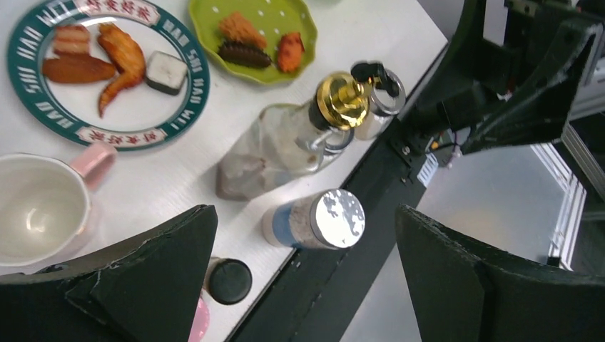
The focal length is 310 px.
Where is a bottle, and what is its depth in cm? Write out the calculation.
Location: (276, 153)
Endpoints: (288, 104), (321, 168)
Size in pixels = √((321 - 288)² + (168 - 104)²) = 72 px
Physical size ≈ 5.9 cm
Distance = focal length × physical size / size in pixels = 310 × 5.9 / 72 = 25.4 cm
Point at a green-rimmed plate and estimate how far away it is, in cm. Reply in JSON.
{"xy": [278, 17], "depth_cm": 48.7}
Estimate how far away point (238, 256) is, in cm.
39.5
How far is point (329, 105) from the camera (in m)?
0.18
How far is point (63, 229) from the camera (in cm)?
31.7
